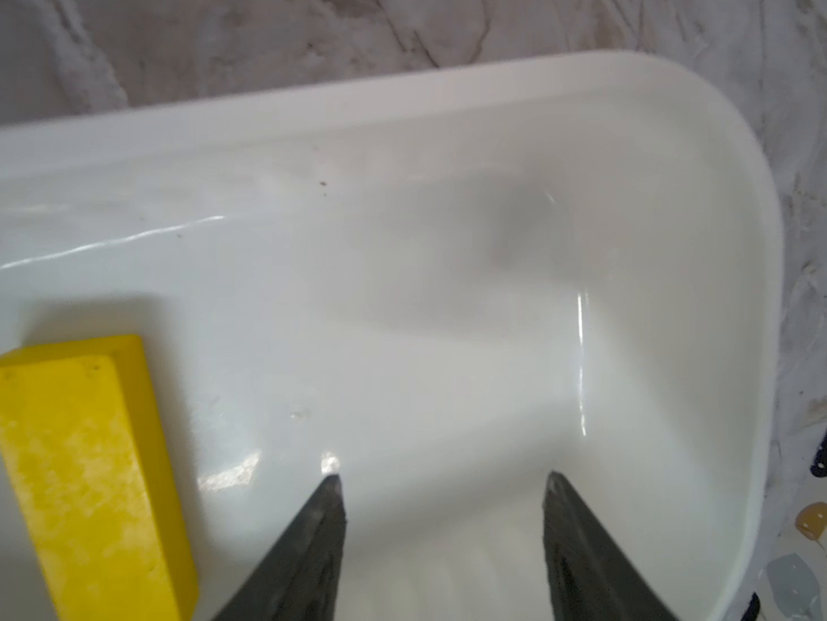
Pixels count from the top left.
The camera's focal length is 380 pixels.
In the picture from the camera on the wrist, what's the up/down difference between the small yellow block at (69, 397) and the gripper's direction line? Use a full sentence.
In the gripper frame, the vertical correction needed to align with the small yellow block at (69, 397) is 2.0 cm up.
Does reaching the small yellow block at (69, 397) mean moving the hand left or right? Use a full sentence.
The lateral correction needed for the small yellow block at (69, 397) is to the left.
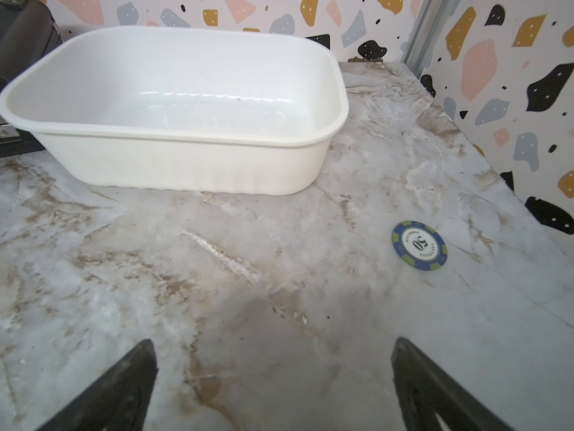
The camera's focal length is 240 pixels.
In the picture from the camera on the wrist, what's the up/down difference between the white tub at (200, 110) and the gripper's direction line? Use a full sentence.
In the gripper frame, the vertical correction needed to align with the white tub at (200, 110) is 6.4 cm up.
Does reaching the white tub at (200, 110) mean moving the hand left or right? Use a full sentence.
The lateral correction needed for the white tub at (200, 110) is to the left.
